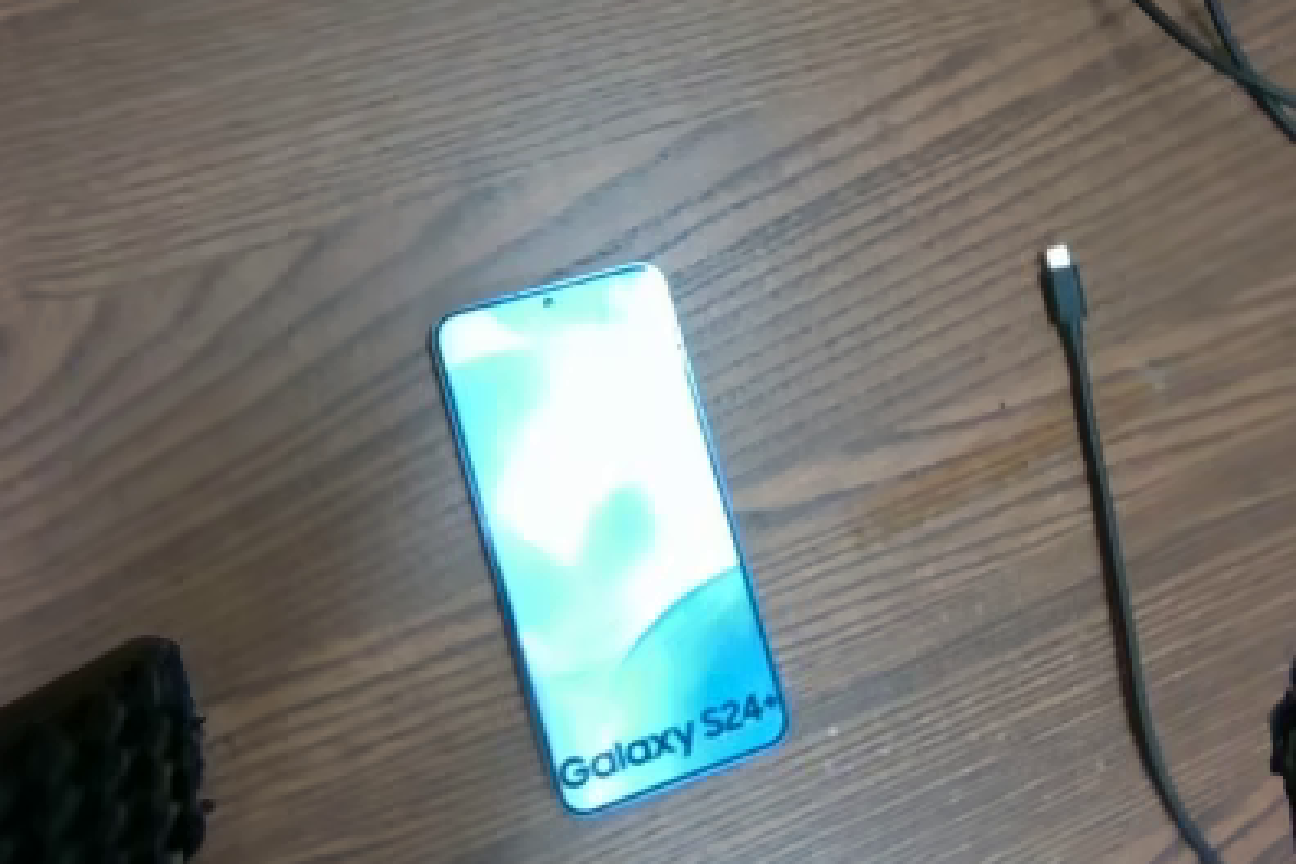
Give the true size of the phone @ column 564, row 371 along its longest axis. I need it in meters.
0.157 m

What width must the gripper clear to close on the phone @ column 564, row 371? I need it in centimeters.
7.5 cm

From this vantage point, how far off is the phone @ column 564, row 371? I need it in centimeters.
33.3 cm

